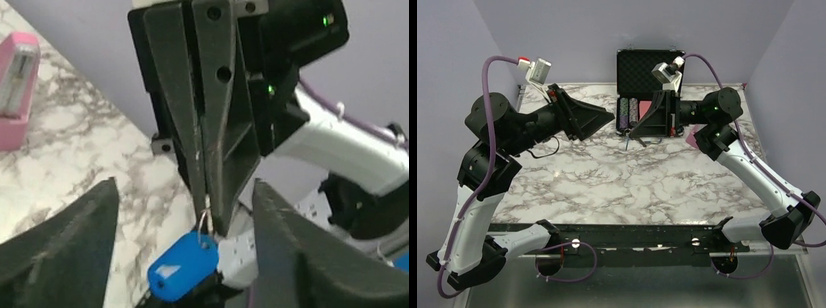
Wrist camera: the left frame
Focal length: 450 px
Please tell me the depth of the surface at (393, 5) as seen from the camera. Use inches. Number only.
27.8
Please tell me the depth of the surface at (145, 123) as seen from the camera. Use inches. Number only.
39.5
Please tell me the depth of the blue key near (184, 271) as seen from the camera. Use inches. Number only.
8.5
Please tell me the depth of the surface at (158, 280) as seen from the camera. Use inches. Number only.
8.7
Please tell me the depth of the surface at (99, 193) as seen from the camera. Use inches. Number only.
5.2
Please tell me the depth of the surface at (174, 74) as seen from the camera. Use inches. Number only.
9.4
